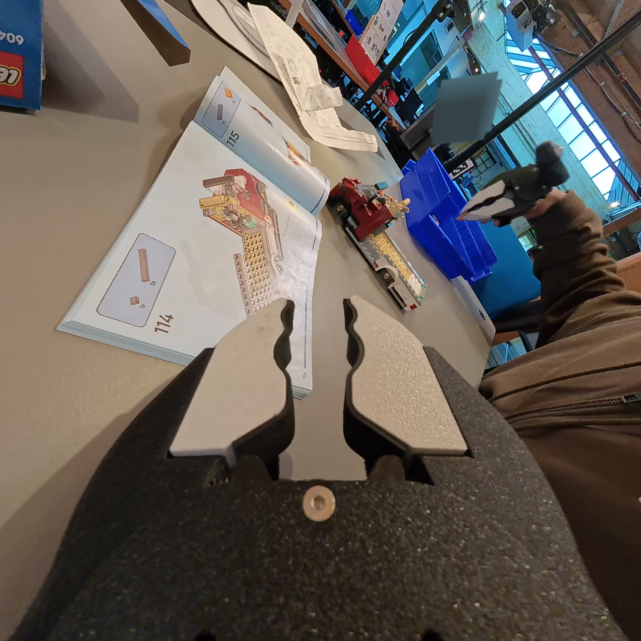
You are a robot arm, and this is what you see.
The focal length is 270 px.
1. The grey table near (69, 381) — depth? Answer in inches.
around 4.0 inches
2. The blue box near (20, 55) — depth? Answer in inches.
around 4.5 inches
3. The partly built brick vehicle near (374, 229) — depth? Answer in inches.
around 13.0 inches
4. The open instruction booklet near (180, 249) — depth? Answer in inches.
around 6.2 inches
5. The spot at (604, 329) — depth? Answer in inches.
around 14.3 inches
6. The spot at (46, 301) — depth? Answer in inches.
around 4.2 inches
